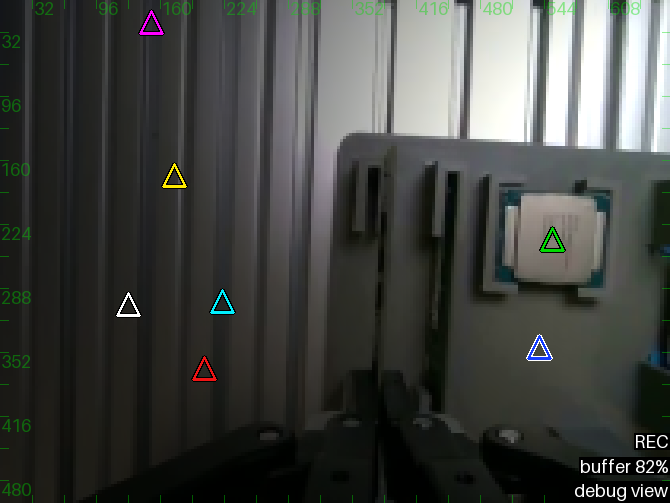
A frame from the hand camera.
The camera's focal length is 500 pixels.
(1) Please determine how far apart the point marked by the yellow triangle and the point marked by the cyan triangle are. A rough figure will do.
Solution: About 7 centimeters.
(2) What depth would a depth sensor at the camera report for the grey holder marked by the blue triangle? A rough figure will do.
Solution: Roughly 25 centimeters from the viewpoint.
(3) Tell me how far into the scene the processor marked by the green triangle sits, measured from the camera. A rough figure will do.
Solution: Roughly 24 centimeters.
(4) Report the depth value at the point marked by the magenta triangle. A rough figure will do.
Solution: 26 centimeters from the camera.
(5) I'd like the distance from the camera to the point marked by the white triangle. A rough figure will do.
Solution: 26 centimeters.
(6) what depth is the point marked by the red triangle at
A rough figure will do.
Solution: I'd estimate 26 centimeters.
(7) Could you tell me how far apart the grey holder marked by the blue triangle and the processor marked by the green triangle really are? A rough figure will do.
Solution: ~6 centimeters
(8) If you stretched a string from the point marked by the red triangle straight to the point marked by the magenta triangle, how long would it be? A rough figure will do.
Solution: 18 centimeters
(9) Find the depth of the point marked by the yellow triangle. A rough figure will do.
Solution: Close to 26 centimeters.
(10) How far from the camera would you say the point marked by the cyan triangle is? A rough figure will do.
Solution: The depth is 26 centimeters.
